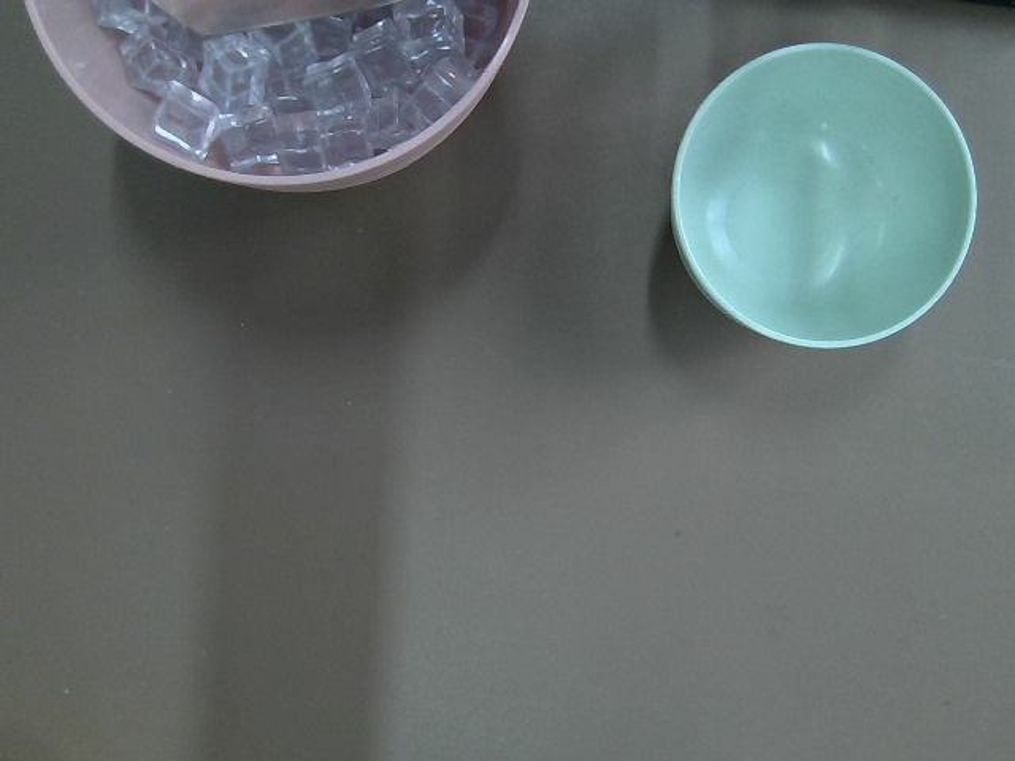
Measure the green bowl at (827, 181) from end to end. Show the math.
Actual span ≈ 13.5 cm
Endpoints: (673, 195), (976, 195)
Span in pixels = 976 - 673 = 303 px
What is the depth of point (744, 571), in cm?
37.3
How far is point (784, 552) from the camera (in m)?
0.374
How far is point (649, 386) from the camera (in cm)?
37.4
